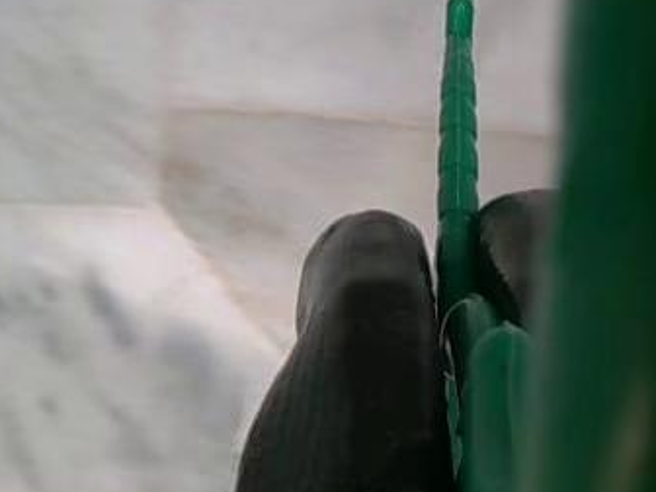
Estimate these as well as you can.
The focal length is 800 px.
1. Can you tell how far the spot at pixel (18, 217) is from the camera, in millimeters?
736 mm
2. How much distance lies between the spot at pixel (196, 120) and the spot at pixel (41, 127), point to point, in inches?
5.9 in
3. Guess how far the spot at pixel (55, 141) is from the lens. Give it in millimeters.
715 mm
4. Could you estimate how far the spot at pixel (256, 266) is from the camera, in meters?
0.681 m
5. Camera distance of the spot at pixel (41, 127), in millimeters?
719 mm
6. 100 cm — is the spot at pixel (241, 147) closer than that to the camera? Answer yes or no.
yes
